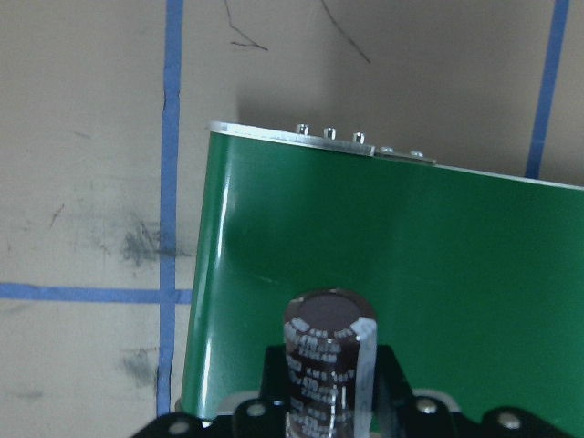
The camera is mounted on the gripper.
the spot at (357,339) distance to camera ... 134 mm.
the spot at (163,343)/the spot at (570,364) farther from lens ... The spot at (163,343).
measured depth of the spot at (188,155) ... 270 mm.
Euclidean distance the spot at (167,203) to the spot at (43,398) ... 166 mm.
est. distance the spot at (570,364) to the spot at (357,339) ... 183 mm.
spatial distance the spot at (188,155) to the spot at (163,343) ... 131 mm.
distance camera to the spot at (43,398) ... 293 mm.
